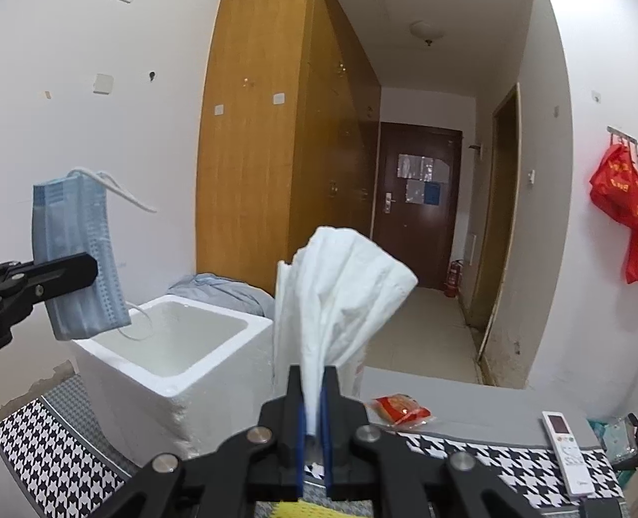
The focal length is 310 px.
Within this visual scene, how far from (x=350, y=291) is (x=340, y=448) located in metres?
0.077

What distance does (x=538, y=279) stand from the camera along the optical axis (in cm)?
122.5

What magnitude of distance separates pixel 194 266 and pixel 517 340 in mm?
1875

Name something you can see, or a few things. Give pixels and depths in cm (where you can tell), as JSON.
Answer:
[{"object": "black-and-white houndstooth tablecloth", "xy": [487, 455]}, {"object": "white tissue", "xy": [337, 295], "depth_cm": 13.3}, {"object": "white foam box", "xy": [176, 355], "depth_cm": 39.3}]

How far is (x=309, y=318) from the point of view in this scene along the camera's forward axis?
0.118 metres

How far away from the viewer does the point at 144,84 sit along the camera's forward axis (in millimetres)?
1099

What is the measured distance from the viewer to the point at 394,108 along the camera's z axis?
11.515ft

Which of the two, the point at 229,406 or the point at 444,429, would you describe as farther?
the point at 444,429

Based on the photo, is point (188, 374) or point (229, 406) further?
point (229, 406)

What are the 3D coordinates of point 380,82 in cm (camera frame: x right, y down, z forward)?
(77.5, -225.1, 337.0)

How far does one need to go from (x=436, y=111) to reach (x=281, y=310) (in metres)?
4.030

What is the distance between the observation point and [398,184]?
12.059 ft

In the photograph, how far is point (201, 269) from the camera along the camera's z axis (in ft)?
5.630

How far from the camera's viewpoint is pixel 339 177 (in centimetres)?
222.0

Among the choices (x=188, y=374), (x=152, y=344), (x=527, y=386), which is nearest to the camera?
(x=188, y=374)

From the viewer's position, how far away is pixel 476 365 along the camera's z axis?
6.356 ft

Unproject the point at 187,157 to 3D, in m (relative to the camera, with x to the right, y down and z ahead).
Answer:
(-0.703, -0.572, 1.503)

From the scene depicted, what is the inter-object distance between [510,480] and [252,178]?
153.5 cm
